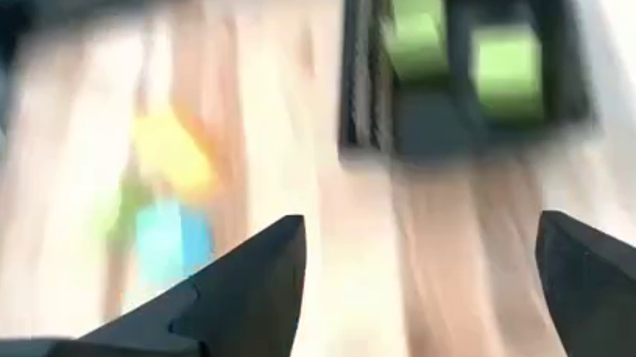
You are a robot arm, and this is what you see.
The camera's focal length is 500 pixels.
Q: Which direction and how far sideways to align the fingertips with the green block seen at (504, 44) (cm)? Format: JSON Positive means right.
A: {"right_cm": 5.1}
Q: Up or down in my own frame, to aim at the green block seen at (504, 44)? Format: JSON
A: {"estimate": "up"}
